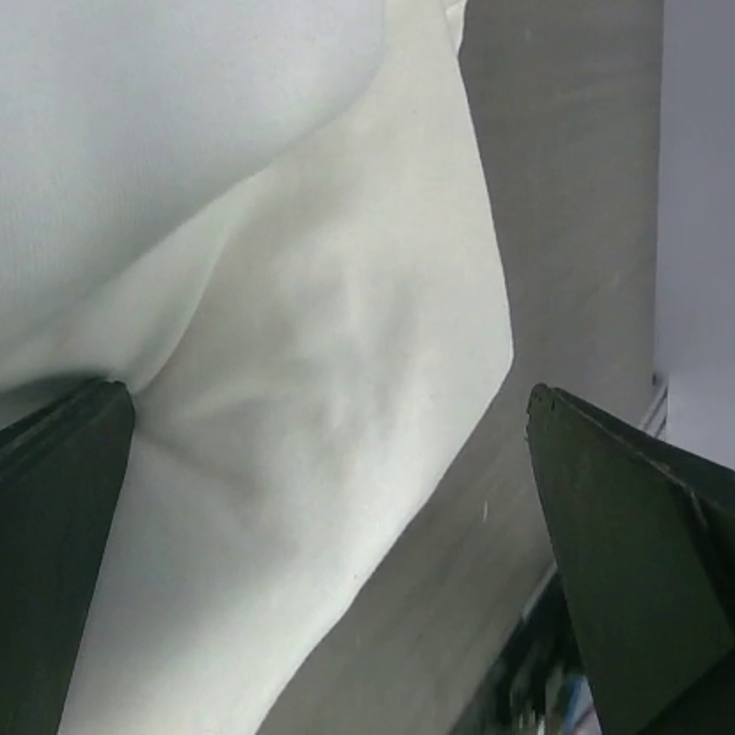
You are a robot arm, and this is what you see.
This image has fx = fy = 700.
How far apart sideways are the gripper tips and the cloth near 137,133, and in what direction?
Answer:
Best guess: 0.035 metres to the left.
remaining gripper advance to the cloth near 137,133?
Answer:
Around 0.027 metres forward.
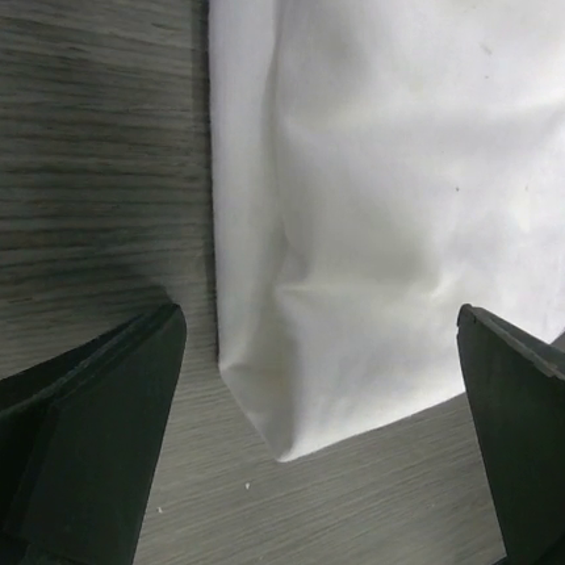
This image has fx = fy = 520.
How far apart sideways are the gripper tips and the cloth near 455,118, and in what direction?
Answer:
Best guess: 0.041 metres to the right.
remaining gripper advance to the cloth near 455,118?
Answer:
Around 0.045 metres forward.
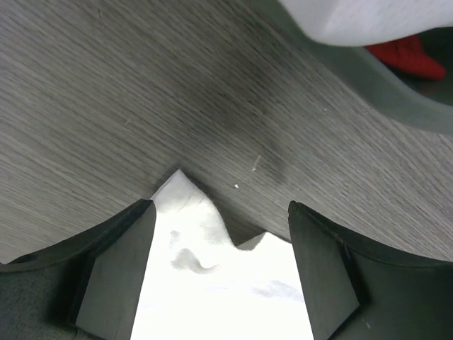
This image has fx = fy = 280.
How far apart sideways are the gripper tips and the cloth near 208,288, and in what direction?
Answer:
Best guess: 0.010 metres to the left.
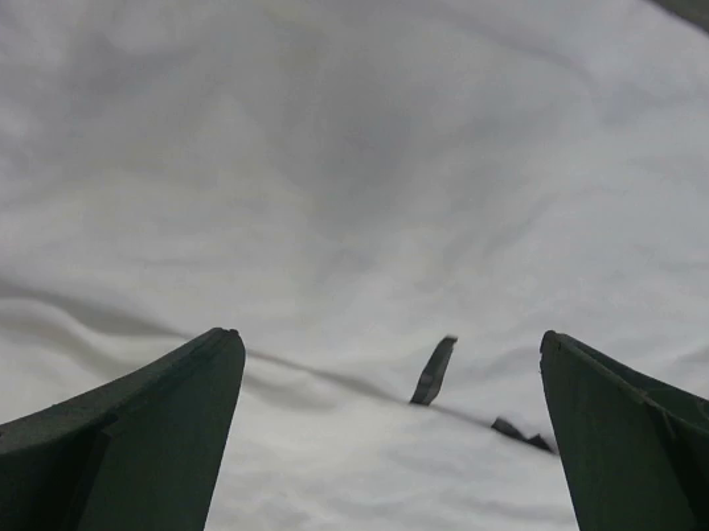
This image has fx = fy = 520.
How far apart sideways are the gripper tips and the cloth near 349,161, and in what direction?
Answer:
Best guess: 0.016 metres to the left.
